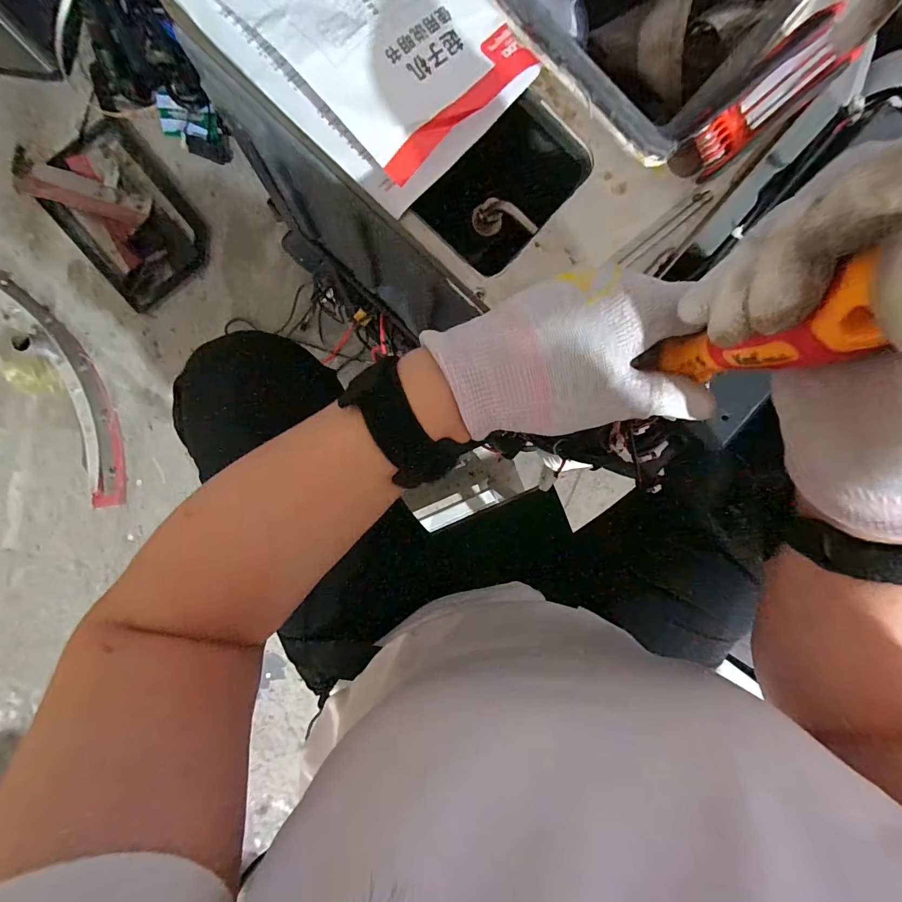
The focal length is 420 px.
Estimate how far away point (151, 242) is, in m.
0.771
